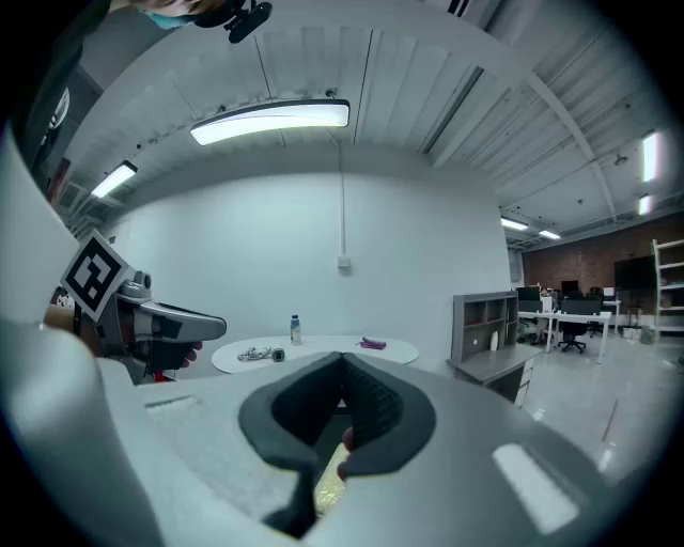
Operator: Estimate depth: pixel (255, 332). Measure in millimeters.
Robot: 1219 millimeters
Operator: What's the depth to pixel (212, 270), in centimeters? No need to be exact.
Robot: 125 centimeters
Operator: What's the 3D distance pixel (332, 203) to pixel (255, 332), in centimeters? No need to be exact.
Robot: 130 centimeters
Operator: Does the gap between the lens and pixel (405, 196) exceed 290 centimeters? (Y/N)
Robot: N
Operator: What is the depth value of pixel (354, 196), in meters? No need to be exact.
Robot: 1.38 meters
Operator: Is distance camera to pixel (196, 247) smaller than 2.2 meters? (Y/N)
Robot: Y
